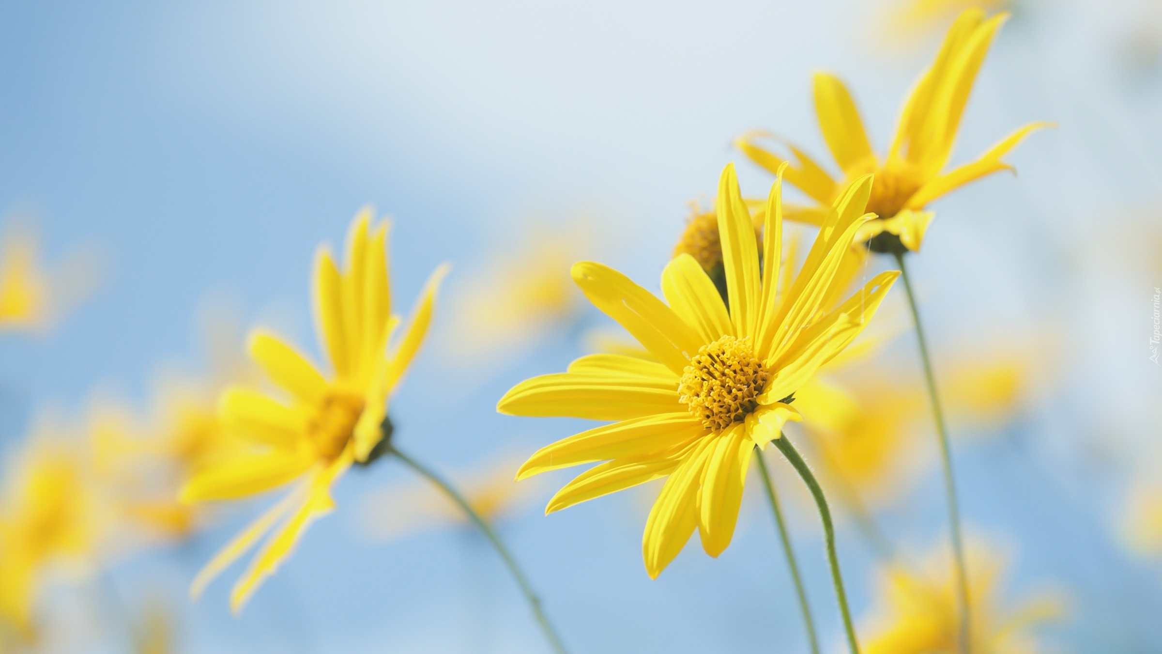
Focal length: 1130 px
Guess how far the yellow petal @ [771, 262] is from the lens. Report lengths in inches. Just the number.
6.5
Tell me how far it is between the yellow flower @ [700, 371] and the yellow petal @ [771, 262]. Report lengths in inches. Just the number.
0.8
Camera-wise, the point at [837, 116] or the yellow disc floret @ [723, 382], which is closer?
yellow disc floret @ [723, 382]
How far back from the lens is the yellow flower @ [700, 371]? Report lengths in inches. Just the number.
6.7
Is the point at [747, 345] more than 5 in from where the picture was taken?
yes
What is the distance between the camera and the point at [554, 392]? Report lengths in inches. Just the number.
6.6
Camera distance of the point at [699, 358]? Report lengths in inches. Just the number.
6.8
